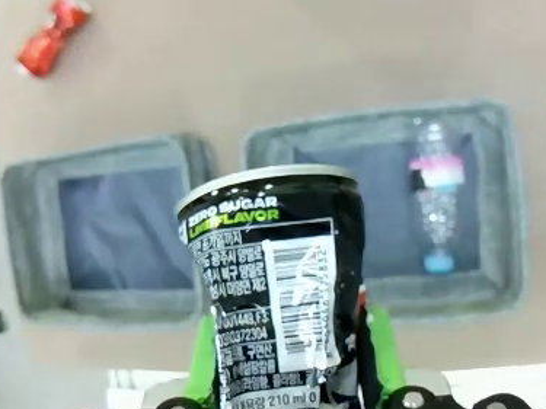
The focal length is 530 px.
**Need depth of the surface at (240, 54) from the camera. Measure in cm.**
About 63.8cm.

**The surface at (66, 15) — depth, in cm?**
About 65.5cm.

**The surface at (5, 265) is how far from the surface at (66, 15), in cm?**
About 157.8cm.

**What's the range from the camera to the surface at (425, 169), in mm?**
About 535mm.

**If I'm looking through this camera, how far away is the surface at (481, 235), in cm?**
About 56.8cm.

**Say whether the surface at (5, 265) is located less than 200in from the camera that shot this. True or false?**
True.

